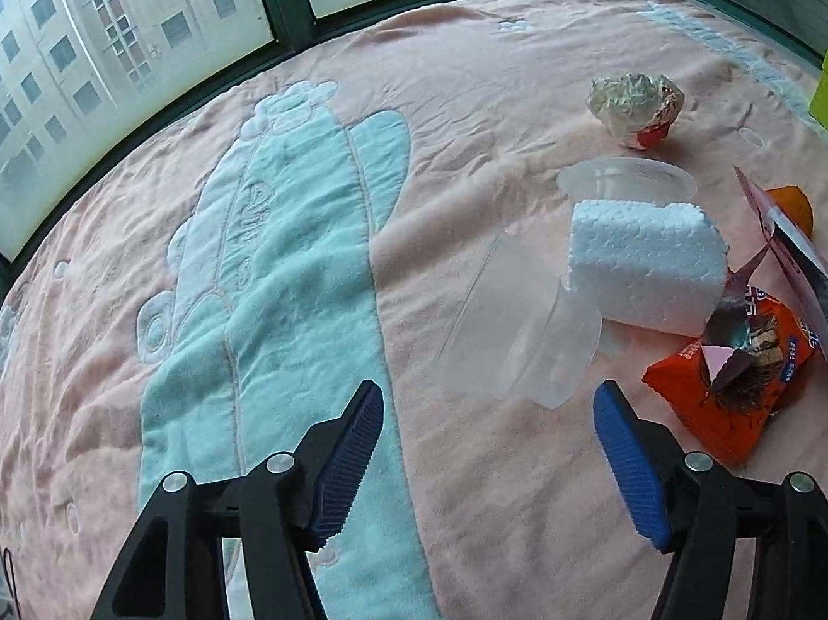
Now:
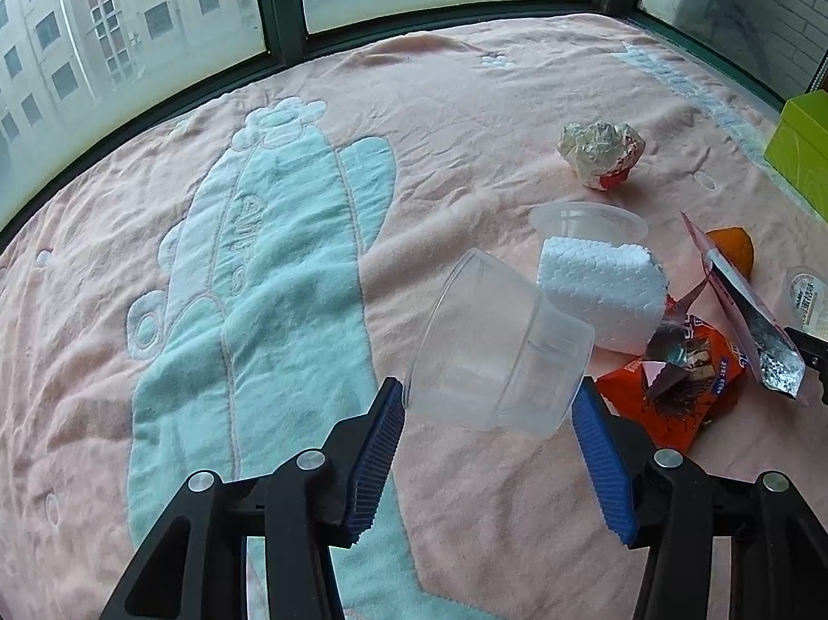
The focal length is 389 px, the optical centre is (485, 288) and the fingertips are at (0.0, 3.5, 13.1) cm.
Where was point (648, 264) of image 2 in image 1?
[702, 224]
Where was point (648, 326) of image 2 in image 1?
[706, 302]
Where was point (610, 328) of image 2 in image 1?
[660, 306]
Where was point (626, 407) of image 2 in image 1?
[680, 402]
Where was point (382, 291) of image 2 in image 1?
[395, 275]
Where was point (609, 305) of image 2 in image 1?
[657, 279]
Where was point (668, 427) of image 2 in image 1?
[731, 424]
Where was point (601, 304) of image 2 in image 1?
[649, 277]
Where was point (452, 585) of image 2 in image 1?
[476, 609]
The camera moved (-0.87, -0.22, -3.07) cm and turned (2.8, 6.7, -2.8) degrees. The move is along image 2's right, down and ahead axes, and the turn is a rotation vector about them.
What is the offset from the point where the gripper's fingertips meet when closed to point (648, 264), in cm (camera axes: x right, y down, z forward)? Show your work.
In image 1: (702, 224)
Lens distortion: too large to triangulate
Depth by eye ≈ 16.1 cm
Right of the camera ≈ 7.2 cm
Down from the camera ≈ -1.1 cm
Offset = (right, down, depth) - fingertips = (7.2, -1.1, 16.1) - (0.0, 3.5, 13.1) = (7.2, -4.6, 3.0) cm
Between the fingers? no
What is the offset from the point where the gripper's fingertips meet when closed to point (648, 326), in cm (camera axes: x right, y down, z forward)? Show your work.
In image 1: (706, 302)
Lens distortion: too large to triangulate
Depth by eye ≈ 16.8 cm
Right of the camera ≈ 7.5 cm
Down from the camera ≈ 1.8 cm
Offset = (right, down, depth) - fingertips = (7.5, 1.8, 16.8) - (0.0, 3.5, 13.1) = (7.5, -1.7, 3.7) cm
Between the fingers? no
